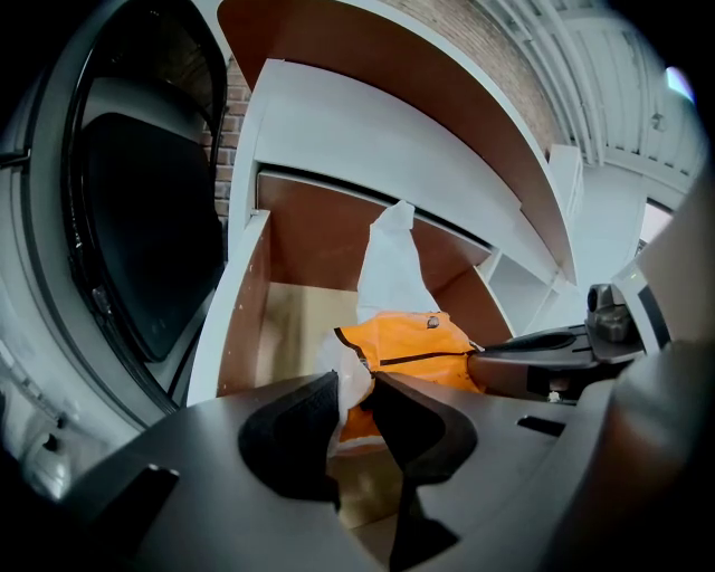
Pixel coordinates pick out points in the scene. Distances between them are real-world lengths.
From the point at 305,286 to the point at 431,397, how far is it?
18.3cm

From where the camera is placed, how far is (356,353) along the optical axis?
0.331 feet

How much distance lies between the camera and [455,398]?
6.0cm

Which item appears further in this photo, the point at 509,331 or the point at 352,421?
the point at 509,331

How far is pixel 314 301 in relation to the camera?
0.669 ft

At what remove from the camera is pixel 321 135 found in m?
0.090

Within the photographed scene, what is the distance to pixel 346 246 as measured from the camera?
6.68 inches

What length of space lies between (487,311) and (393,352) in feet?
0.590

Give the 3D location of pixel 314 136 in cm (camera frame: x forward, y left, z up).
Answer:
(8.9, 2.8, 9.9)

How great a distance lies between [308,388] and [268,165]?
0.152 m

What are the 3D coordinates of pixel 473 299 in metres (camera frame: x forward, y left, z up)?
(0.221, -0.171, -0.021)

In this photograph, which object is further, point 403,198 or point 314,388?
point 403,198

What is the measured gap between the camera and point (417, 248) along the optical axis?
0.184 m

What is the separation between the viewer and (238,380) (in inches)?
3.11

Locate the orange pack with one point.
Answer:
(408, 350)

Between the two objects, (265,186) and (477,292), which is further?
(477,292)

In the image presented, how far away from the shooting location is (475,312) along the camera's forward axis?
8.46 inches

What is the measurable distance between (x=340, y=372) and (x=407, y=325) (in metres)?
0.054
